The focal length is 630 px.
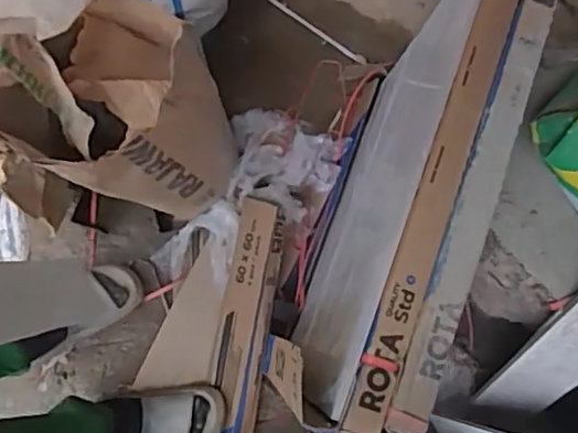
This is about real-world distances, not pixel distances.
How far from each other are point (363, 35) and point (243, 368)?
2.388 feet

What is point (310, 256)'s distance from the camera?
46.52 inches

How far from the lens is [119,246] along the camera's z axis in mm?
1311

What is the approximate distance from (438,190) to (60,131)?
2.089 ft

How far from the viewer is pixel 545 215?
32.76 inches

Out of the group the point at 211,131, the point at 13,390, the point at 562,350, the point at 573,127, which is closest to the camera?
the point at 573,127

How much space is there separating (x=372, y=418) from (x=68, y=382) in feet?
2.754

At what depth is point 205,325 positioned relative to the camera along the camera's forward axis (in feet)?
4.016

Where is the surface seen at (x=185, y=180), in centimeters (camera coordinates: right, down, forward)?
(-17.0, -6.0, 109.9)

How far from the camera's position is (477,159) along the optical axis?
0.657m

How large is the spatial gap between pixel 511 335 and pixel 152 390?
68.2cm

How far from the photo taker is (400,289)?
2.065 feet

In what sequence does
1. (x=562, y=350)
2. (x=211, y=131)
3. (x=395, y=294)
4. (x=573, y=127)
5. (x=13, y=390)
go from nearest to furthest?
(x=395, y=294) < (x=573, y=127) < (x=562, y=350) < (x=211, y=131) < (x=13, y=390)

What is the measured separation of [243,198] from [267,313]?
0.219 m

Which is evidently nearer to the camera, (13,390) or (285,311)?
(285,311)

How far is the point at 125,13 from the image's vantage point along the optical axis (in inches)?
42.85

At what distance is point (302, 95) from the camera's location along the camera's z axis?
51.41 inches

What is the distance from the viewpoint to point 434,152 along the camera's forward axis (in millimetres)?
665

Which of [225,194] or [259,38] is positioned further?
[259,38]

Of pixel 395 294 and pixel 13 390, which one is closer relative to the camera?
pixel 395 294

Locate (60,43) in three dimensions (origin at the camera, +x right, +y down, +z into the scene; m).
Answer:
(-0.368, -0.281, 1.102)

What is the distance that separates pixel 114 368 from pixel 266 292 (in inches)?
13.79

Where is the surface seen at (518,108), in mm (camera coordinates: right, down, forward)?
(250, -118, 664)
